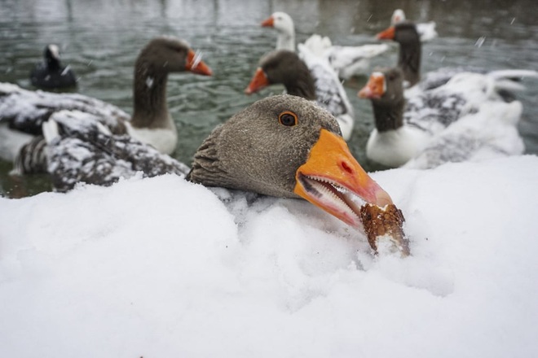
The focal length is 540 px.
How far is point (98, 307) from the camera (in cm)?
36.2
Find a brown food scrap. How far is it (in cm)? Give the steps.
Pixel: (385, 226)
Edges: (363, 205), (408, 255)
Apparent span = √((408 - 363)² + (255 - 205)²) = 67 px
True span ≈ 5.0 cm
Distance from the camera = focal length · true span / apparent span = 540 · 5.0 / 67 = 40.3 cm
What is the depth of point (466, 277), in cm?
38.0
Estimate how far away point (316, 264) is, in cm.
40.7
